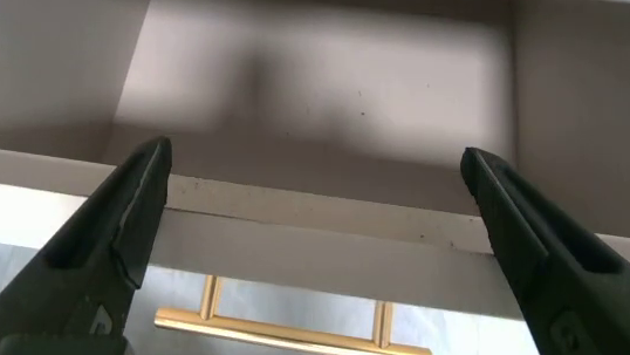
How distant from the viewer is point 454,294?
0.133m

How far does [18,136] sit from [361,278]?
7.60 inches

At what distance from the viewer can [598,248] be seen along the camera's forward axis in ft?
0.292

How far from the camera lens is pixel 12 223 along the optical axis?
131 millimetres

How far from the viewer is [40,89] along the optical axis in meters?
0.206

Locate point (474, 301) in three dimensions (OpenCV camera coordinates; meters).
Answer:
(0.053, 0.042, 0.133)

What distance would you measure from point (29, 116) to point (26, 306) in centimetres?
17.7

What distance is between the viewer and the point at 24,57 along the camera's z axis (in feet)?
0.623

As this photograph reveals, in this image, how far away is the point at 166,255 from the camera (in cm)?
12.8

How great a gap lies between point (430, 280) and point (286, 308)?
0.512 meters

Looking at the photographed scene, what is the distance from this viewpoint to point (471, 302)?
0.436 feet

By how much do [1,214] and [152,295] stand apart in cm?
61.7

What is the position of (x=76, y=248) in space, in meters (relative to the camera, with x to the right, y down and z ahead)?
(-0.053, 0.016, 0.082)

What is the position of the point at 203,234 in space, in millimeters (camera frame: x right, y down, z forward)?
(-38, 20, 130)

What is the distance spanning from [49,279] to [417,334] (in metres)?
0.615

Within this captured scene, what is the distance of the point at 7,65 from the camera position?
0.180 meters

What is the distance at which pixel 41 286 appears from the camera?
0.073 meters
